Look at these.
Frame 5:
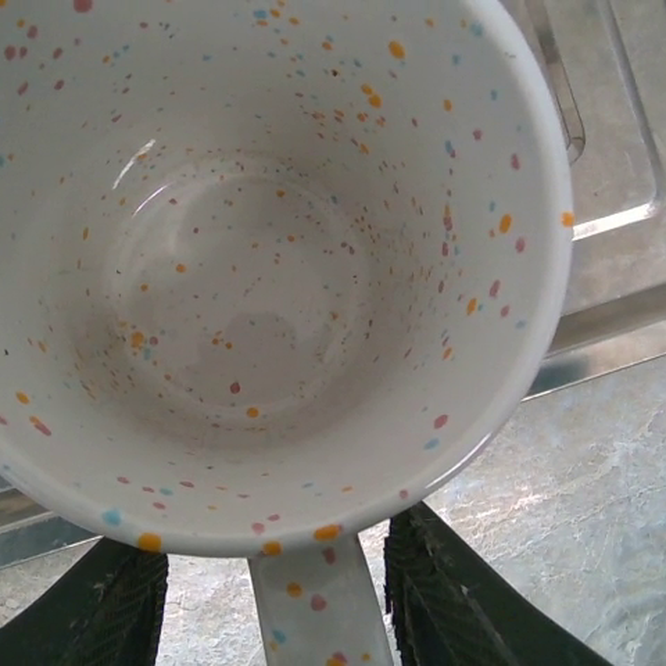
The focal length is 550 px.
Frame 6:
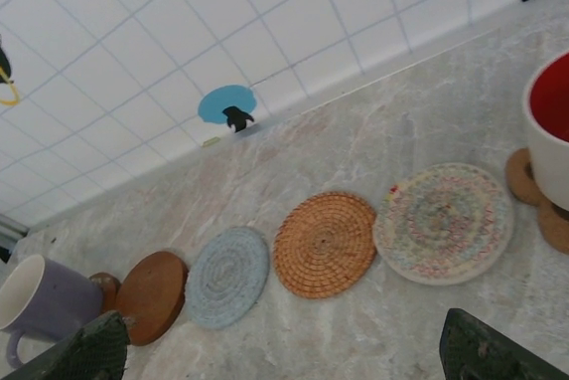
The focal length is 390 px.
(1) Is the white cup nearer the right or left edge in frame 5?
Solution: Left
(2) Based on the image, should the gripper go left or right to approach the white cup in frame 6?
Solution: Right
